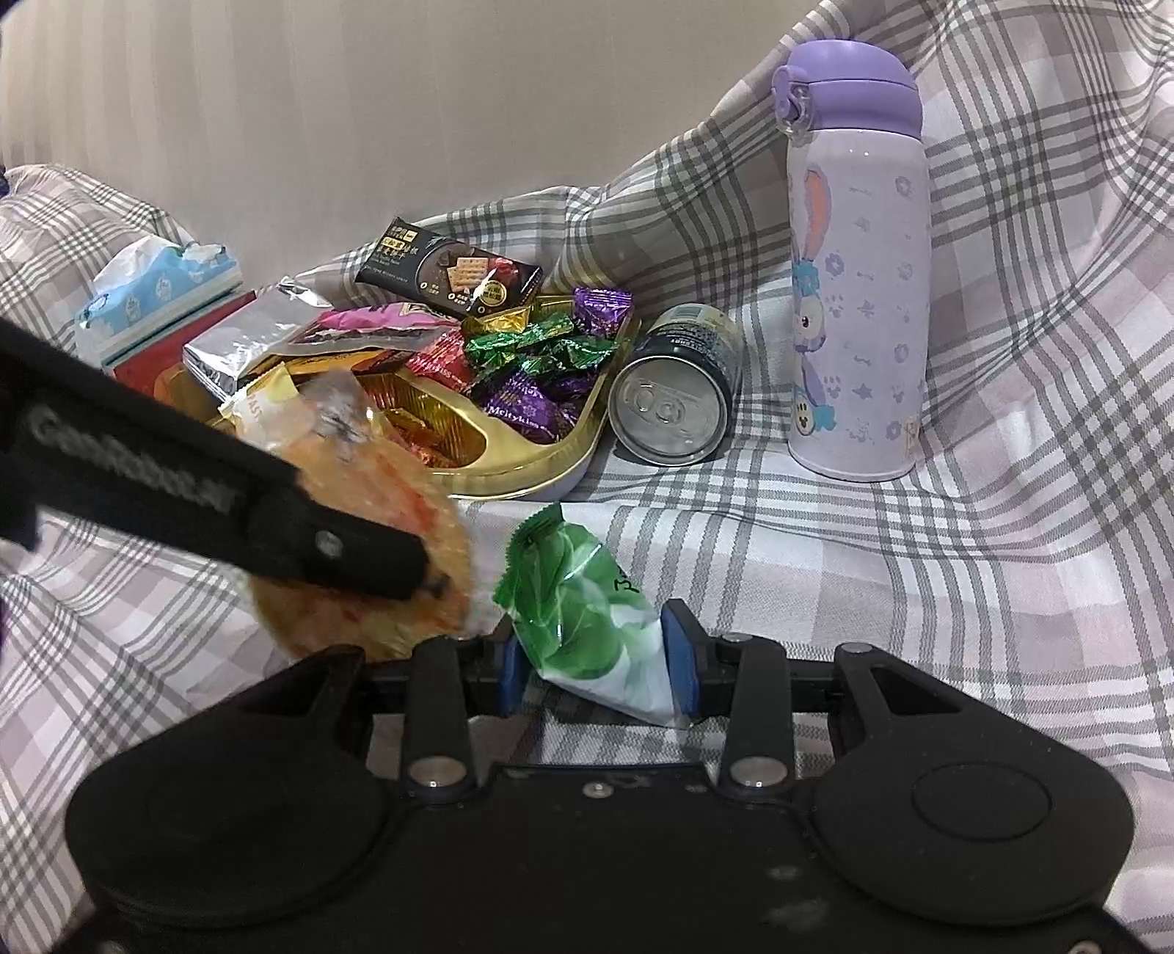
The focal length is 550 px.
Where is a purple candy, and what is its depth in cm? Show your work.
Location: (601, 310)
Endpoints: (574, 311), (628, 315)
Span in the image = √((628 − 574)² + (315 − 311)²) = 54 px
Real span ≈ 3.2 cm
Depth = focal length × real span / span in the image = 550 × 3.2 / 54 = 32.6 cm
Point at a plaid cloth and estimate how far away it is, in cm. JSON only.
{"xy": [1017, 568], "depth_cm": 15.7}
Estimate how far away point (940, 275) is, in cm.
21.8
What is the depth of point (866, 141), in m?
0.163
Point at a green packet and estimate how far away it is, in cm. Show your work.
Location: (588, 630)
Endpoints: (513, 536), (662, 724)
Span in the image = √((662 − 513)² + (724 − 536)²) = 240 px
Real span ≈ 6.0 cm
Depth = focal length × real span / span in the image = 550 × 6.0 / 240 = 13.8 cm
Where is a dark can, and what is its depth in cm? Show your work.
Location: (670, 405)
Endpoints: (627, 361), (733, 407)
Span in the image = √((733 − 627)² + (407 − 361)²) = 116 px
Real span ≈ 5.1 cm
Depth = focal length × real span / span in the image = 550 × 5.1 / 116 = 24.2 cm
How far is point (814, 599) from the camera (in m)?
0.162
